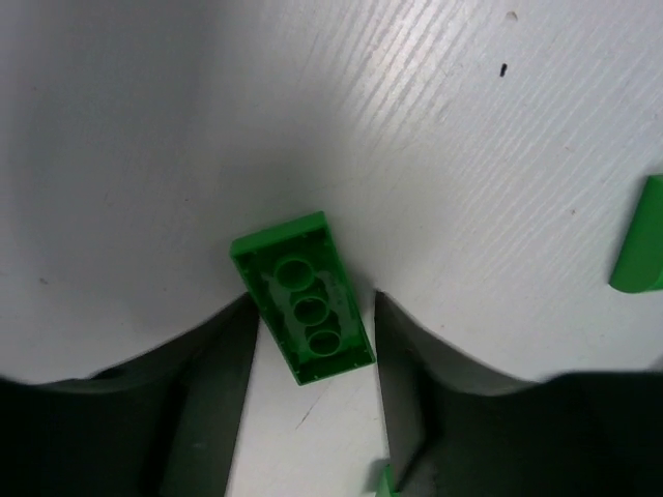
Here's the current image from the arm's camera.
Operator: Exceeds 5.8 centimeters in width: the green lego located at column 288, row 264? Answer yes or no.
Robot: no
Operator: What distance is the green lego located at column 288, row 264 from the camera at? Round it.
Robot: ~13 centimeters
